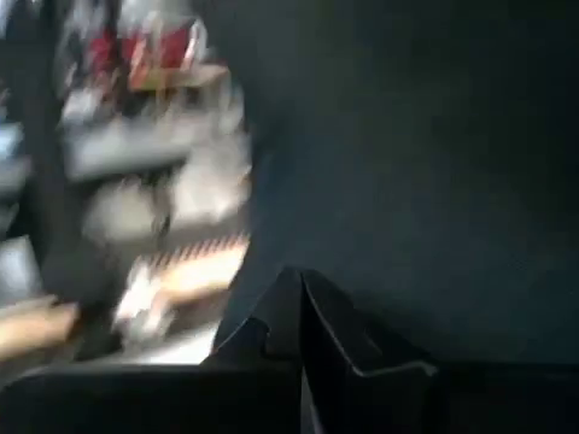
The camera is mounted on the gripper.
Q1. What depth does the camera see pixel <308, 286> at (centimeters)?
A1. I'd say 9.0 cm.

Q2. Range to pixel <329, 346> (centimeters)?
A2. Somewhere near 7.2 cm.

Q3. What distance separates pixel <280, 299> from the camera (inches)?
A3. It's 3.2 in away.

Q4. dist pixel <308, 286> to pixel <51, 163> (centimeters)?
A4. About 41.2 cm, straight-line.

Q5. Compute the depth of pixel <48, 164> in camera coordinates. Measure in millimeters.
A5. Estimated at 400 mm.

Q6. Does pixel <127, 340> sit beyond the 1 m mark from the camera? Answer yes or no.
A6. no

